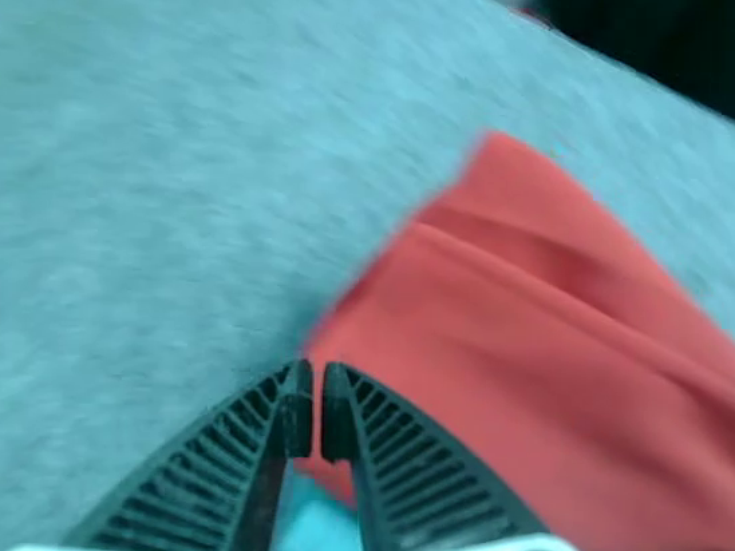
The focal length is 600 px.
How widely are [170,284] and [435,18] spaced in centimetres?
26.0

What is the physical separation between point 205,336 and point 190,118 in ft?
0.50

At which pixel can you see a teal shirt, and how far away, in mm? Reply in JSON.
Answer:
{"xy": [319, 532], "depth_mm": 234}

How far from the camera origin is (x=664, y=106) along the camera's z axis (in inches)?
15.38

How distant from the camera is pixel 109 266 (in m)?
0.35

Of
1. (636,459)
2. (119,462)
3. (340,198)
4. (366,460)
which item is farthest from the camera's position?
(340,198)

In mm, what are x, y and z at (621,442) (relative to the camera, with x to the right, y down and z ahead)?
(81, 53, 192)

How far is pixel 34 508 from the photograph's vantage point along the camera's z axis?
0.29 m

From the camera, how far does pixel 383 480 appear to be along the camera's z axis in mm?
95

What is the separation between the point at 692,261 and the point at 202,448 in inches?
12.78

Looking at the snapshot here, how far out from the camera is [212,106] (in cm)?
39.7

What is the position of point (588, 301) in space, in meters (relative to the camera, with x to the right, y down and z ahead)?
(0.075, 0.009, 0.203)

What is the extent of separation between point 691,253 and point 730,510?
0.650 ft

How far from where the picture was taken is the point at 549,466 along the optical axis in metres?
0.20

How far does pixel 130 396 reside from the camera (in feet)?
1.04

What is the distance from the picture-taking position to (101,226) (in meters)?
0.36

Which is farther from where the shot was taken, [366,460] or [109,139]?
[109,139]

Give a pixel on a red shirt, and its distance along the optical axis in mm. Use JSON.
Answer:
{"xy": [553, 347], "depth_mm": 199}
